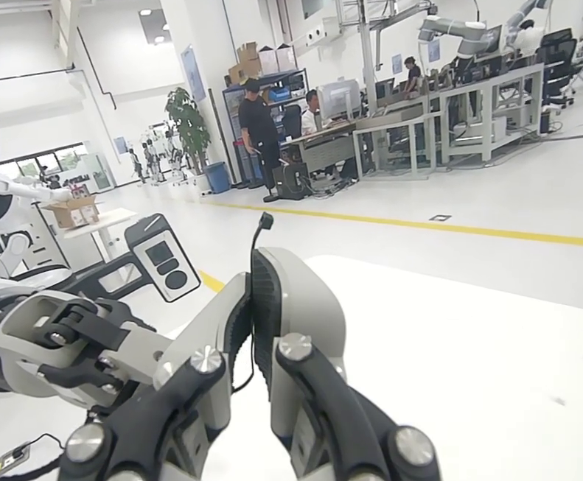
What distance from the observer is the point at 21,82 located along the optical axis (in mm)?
5367

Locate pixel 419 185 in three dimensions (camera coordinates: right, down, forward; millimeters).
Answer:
(1234, -517, 3509)

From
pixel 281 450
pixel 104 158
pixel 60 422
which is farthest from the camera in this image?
pixel 104 158

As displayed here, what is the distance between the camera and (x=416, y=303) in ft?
1.812

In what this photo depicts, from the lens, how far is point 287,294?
0.098 metres

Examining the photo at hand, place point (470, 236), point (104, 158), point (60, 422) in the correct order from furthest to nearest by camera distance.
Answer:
point (104, 158) → point (470, 236) → point (60, 422)

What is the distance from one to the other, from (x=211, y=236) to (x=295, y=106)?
2.014 m

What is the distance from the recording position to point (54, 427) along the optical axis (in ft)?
4.364

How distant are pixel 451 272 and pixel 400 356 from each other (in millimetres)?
1655

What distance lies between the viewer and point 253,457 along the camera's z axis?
1.101 feet

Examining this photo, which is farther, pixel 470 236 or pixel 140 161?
pixel 140 161

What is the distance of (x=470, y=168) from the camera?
3648mm

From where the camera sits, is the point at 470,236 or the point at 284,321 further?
the point at 470,236

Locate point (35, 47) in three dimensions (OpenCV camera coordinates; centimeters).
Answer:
(-451.6, -335.7, 552.6)

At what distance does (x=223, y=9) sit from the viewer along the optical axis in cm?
429.6

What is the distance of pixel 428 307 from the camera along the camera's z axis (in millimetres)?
536

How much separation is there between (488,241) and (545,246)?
26.1 cm

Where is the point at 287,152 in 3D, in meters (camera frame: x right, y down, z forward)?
(-0.092, -1.057, 4.151)

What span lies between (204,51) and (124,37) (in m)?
2.804

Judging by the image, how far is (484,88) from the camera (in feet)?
11.593

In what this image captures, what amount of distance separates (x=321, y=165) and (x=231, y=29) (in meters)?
2.120

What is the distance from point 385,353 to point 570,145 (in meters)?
4.044

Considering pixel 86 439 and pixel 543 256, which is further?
pixel 543 256
